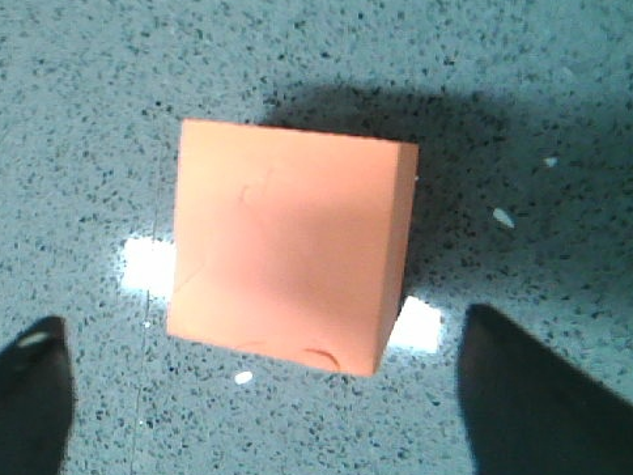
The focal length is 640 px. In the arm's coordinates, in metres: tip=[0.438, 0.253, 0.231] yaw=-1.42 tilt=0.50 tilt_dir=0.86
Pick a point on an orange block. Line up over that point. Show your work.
Orange block: pixel (290, 219)
Where the gripper would land: (343, 311)
Gap right in the picture ≈ -0.014 m
Gap up in the picture ≈ 0.023 m
Picture right, in the arm's axes = (cos(yaw), sin(yaw)) = (cos(-1.42), sin(-1.42)) = (0.150, -0.989)
Picture up, in the arm's axes = (-sin(yaw), cos(yaw)) = (0.989, 0.150)
Move = gap right · picture right + gap up · picture up = -0.014 · (0.150, -0.989) + 0.023 · (0.989, 0.150) = (0.021, 0.017) m
Target = tip + move = (0.438, 0.253) + (0.021, 0.017) = (0.459, 0.270) m
Distance to move = √(0.021² + 0.017²) = 0.027 m
Lined up before the move (within 0.02 m)? 0.027 ≥ 0.02, so no
